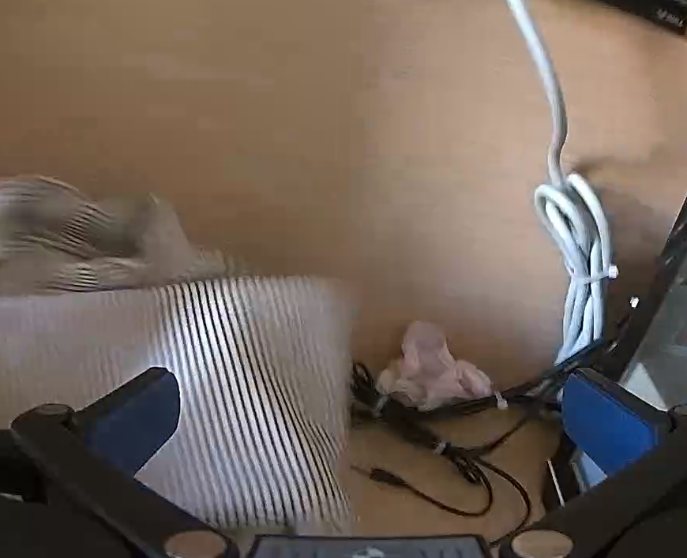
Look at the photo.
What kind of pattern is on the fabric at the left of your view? The fabric has a pattern of thin dark and light stripes.
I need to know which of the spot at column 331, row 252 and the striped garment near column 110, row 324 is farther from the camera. It's the spot at column 331, row 252.
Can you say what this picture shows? It shows a gripper's two blue-padded fingers over a wooden-looking surface with striped fabric, a crumpled pink item and some bundled cables.
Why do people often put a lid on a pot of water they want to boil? The lid keeps heat in, so the water boils sooner.
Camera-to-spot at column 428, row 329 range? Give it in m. Roughly 0.394 m from the viewpoint.
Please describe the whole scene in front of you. Striped fabric lies on the left side of a brown, wood-like surface, with part of it bunched up. On the right are a coiled white cable, some tied black cables and a small crumpled pink item. Your gripper's dark fingers with blue pads reach in from the bottom corners.
